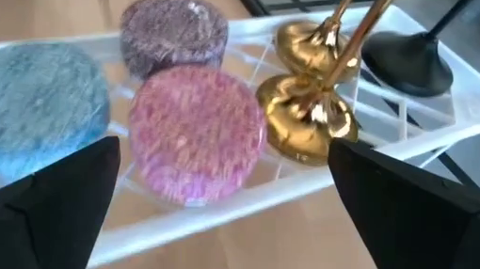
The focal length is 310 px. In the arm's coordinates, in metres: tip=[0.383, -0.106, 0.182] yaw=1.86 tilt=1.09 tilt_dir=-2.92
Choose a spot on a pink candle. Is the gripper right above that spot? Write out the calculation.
Pink candle: at (196, 130)
Spot straight below the gripper: (221, 170)
Gap right in the image ≈ -0.011 m
Gap up in the image ≈ 0.016 m
Image right, in the arm's axes = (cos(yaw), sin(yaw)) = (cos(1.86), sin(1.86)) = (-0.285, 0.958)
Image up, in the arm's axes = (-sin(yaw), cos(yaw)) = (-0.958, -0.285)
Move = gap right × image right + gap up × image up = -0.011 × (-0.285, 0.958) + 0.016 × (-0.958, -0.285) = (-0.012, -0.015) m
New position = tip + move = (0.383, -0.106) + (-0.012, -0.015) = (0.371, -0.121) m
Distance to move = √((-0.012)² + (-0.015)²) = 0.019 m
Lined up (within 0.02 m)? 0.019 < 0.02, so yes
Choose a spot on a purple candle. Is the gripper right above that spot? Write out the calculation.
Purple candle: at (174, 29)
Spot straight below the gripper: (221, 170)
Gap right in the image ≈ -0.023 m
Gap up in the image ≈ 0.079 m
Image right, in the arm's axes = (cos(yaw), sin(yaw)) = (cos(1.86), sin(1.86)) = (-0.285, 0.958)
Image up, in the arm's axes = (-sin(yaw), cos(yaw)) = (-0.958, -0.285)
Move = gap right × image right + gap up × image up = -0.023 × (-0.285, 0.958) + 0.079 × (-0.958, -0.285) = (-0.069, -0.045) m
New position = tip + move = (0.383, -0.106) + (-0.069, -0.045) = (0.314, -0.151) m
Distance to move = √((-0.069)² + (-0.045)²) = 0.082 m
Lined up (within 0.02 m)? 0.082 ≥ 0.02, so no
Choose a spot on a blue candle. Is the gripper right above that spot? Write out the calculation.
Blue candle: at (29, 110)
Spot straight below the gripper: (221, 170)
Gap right in the image ≈ -0.077 m
Gap up in the image ≈ 0.018 m
Image right, in the arm's axes = (cos(yaw), sin(yaw)) = (cos(1.86), sin(1.86)) = (-0.285, 0.958)
Image up, in the arm's axes = (-sin(yaw), cos(yaw)) = (-0.958, -0.285)
Move = gap right × image right + gap up × image up = -0.077 × (-0.285, 0.958) + 0.018 × (-0.958, -0.285) = (0.005, -0.079) m
New position = tip + move = (0.383, -0.106) + (0.005, -0.079) = (0.388, -0.185) m
Distance to move = √(0.005² + (-0.079)²) = 0.079 m
Lined up (within 0.02 m)? 0.079 ≥ 0.02, so no
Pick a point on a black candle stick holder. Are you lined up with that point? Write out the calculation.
Black candle stick holder: at (408, 61)
Spot straight below the gripper: (221, 170)
Gap right in the image ≈ 0.149 m
Gap up in the image ≈ 0.111 m
Image right, in the arm's axes = (cos(yaw), sin(yaw)) = (cos(1.86), sin(1.86)) = (-0.285, 0.958)
Image up, in the arm's axes = (-sin(yaw), cos(yaw)) = (-0.958, -0.285)
Move = gap right × image right + gap up × image up = 0.149 × (-0.285, 0.958) + 0.111 × (-0.958, -0.285) = (-0.149, 0.111) m
New position = tip + move = (0.383, -0.106) + (-0.149, 0.111) = (0.234, 0.005) m
Distance to move = √((-0.149)² + 0.111²) = 0.186 m
Lined up (within 0.02 m)? 0.186 ≥ 0.02, so no
